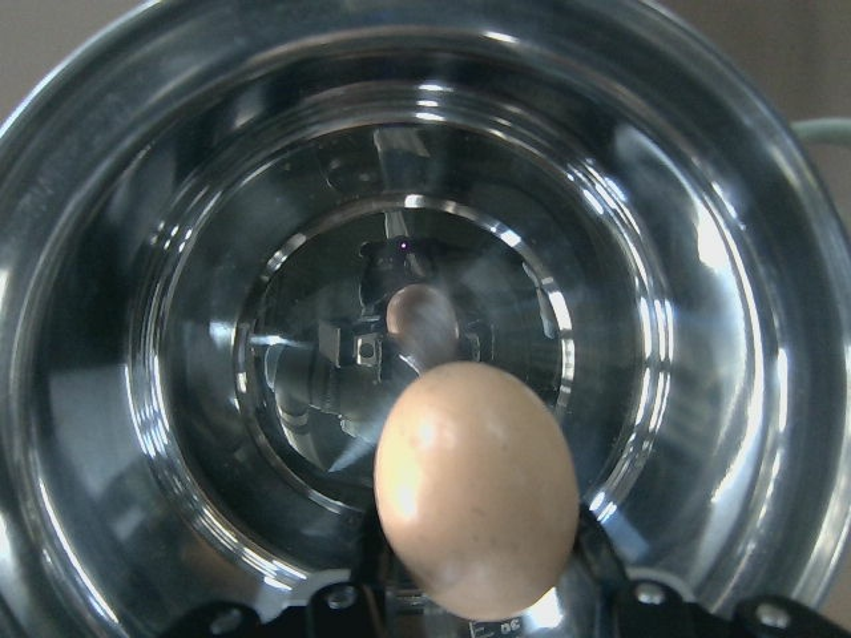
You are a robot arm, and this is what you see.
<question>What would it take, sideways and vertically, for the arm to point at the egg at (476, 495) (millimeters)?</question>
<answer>3 millimetres left, 25 millimetres up</answer>
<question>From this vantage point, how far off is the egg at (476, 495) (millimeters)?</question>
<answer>About 127 millimetres</answer>
